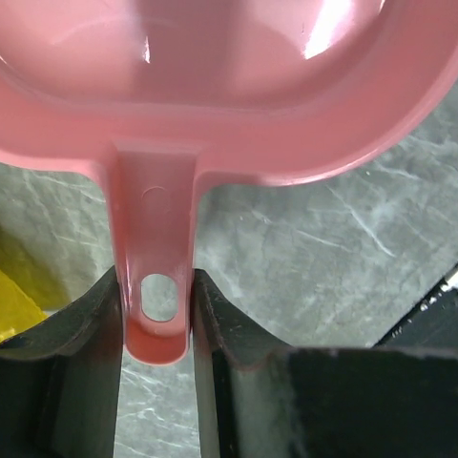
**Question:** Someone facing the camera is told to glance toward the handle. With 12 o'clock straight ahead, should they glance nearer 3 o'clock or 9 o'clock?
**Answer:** 3 o'clock.

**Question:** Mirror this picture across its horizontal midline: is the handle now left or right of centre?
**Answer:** Left.

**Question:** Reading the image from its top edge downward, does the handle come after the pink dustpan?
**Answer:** Yes.

